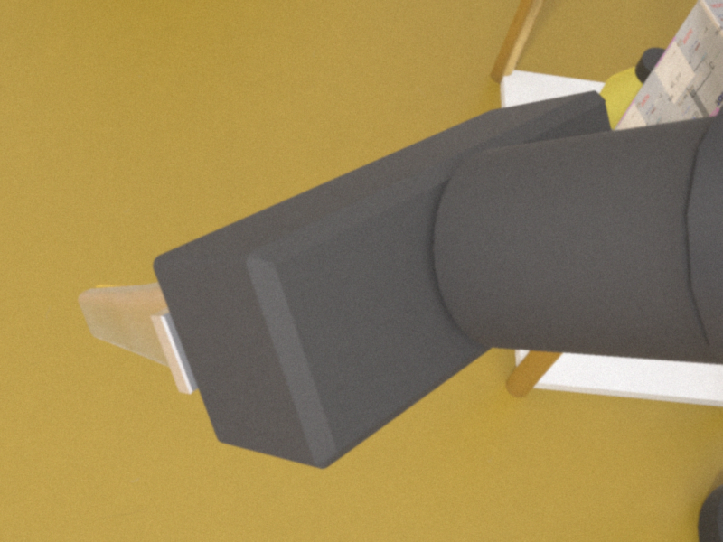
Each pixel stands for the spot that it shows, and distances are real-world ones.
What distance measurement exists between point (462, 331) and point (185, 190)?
51.4 centimetres

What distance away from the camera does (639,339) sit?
0.514ft

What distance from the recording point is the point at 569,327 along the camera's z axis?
0.544ft

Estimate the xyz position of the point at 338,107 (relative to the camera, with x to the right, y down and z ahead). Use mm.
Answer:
(-20, -143, 742)

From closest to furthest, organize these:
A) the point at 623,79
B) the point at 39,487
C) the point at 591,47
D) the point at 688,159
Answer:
the point at 688,159 < the point at 39,487 < the point at 623,79 < the point at 591,47

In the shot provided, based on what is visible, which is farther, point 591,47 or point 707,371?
point 591,47

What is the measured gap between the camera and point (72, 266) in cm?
62.8

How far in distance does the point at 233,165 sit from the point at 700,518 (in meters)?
0.440

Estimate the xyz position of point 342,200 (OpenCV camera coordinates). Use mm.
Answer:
(-4, -15, 185)

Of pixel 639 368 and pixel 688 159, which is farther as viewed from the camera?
pixel 639 368

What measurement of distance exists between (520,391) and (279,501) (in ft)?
0.624

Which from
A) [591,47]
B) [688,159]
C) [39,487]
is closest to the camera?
[688,159]

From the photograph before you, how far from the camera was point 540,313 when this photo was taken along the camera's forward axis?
0.168m

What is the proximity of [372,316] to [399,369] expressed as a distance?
14 mm

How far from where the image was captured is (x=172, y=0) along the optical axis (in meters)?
0.773

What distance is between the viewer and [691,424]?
64.4 centimetres

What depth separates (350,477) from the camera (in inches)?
22.95

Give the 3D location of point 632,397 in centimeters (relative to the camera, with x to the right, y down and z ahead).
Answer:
(20.5, 9.5, 64.6)

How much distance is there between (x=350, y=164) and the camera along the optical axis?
71.3 centimetres

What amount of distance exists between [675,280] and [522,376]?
0.471 metres

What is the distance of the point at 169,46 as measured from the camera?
746 mm

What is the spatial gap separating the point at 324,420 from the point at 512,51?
63.8 cm

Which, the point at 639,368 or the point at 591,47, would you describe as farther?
the point at 591,47
